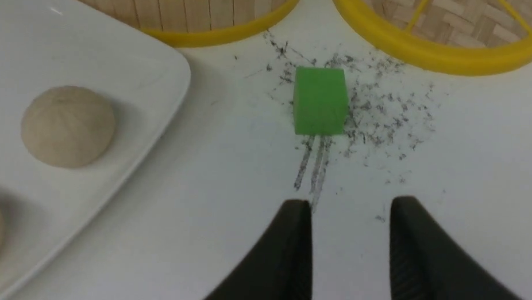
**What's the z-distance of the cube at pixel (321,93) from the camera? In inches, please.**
That's 14.1 in.

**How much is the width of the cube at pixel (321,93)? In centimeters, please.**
About 3.8 cm.

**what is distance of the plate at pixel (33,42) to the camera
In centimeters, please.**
It's 39.5 cm away.

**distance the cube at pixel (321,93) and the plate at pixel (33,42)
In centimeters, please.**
It's about 22.4 cm.

